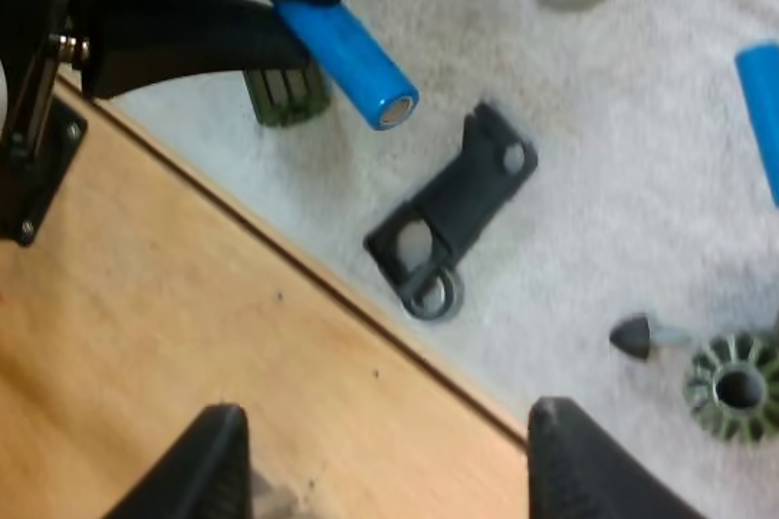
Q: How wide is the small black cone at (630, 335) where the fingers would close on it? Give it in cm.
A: About 1.6 cm.
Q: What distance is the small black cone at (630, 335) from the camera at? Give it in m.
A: About 0.371 m.
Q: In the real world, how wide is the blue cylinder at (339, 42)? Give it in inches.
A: I'd put it at 0.7 in.
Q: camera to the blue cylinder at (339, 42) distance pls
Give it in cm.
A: I'd say 27.1 cm.
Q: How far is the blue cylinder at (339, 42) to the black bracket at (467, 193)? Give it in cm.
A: Estimated: 15.9 cm.
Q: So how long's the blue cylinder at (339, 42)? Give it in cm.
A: About 4.8 cm.
